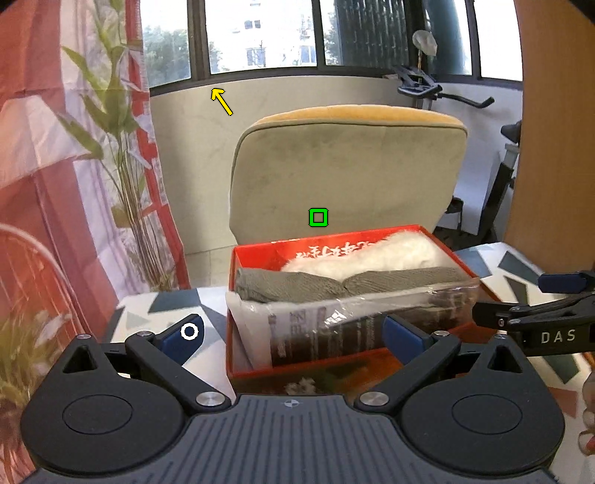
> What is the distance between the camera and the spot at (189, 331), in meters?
0.119 m.
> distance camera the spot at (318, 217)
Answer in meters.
0.462 m.
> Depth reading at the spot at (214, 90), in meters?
1.321 m.
